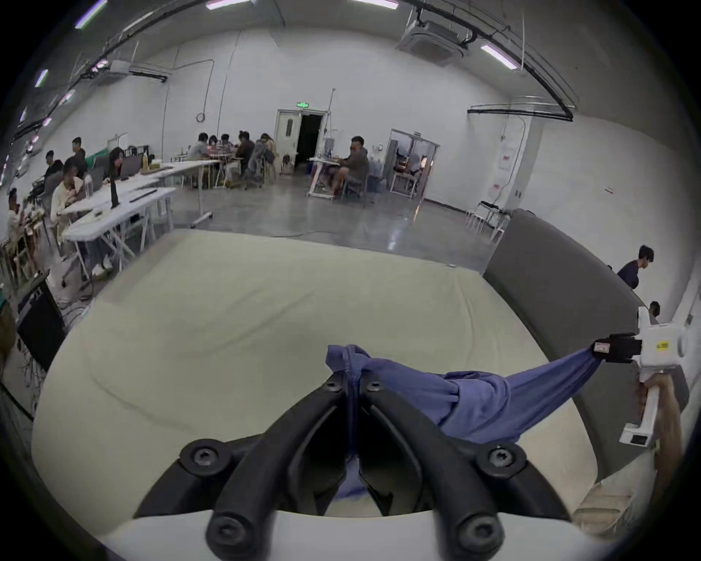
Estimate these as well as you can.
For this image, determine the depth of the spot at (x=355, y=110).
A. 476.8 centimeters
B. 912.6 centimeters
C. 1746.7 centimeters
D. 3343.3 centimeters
A
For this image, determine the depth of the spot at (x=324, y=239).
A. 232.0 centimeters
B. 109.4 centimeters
A
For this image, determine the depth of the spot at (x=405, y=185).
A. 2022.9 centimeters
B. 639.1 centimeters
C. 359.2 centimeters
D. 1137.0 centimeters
B
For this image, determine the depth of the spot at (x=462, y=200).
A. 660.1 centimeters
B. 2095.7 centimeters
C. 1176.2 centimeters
A
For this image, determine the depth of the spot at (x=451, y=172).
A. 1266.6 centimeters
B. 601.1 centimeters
B
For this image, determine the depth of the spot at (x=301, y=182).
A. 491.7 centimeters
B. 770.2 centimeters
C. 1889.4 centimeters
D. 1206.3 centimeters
A
